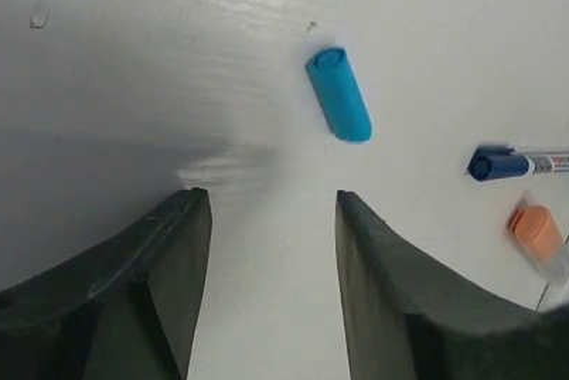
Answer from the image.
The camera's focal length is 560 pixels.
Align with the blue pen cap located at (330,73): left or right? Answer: right
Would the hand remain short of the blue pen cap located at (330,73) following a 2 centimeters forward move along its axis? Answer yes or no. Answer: yes
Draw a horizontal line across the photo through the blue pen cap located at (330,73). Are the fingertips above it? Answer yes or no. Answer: no
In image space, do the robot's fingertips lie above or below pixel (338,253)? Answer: above
